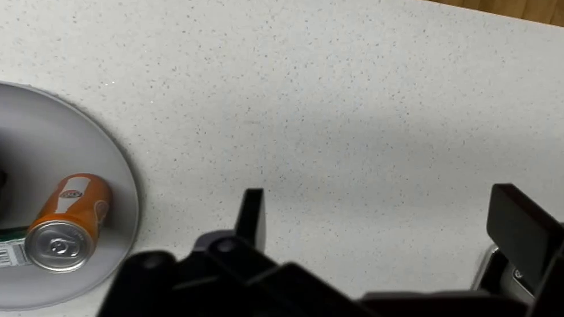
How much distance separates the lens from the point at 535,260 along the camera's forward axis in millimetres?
125

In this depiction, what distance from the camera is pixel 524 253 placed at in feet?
0.435

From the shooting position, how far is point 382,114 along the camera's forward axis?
49.9 cm

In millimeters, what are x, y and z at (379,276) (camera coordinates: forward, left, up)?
(585, -138, -168)

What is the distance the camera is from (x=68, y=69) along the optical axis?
1.393 ft

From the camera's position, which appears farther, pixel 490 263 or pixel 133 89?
pixel 490 263

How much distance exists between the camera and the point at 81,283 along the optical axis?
500mm

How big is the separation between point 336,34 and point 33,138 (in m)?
0.336

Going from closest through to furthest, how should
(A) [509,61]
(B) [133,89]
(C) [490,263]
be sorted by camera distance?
(B) [133,89], (A) [509,61], (C) [490,263]

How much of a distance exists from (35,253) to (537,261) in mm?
391

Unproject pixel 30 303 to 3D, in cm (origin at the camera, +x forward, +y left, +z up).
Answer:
(49.4, 28.9, -16.7)

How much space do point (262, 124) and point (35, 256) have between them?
9.96 inches

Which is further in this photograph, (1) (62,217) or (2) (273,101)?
(2) (273,101)

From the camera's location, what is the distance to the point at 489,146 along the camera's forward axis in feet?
1.776

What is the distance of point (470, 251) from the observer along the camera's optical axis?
1.963 feet

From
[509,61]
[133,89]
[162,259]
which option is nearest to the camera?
[162,259]

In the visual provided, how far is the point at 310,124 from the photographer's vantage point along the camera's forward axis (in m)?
0.488

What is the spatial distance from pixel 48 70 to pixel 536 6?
70.75 inches

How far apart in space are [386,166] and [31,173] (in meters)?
0.403

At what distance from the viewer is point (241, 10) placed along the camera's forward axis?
1.416 ft

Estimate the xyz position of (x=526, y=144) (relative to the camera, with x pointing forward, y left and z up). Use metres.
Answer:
(0.550, -0.330, 0.019)

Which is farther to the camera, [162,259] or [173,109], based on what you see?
[173,109]

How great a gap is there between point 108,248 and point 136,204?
6.7 cm
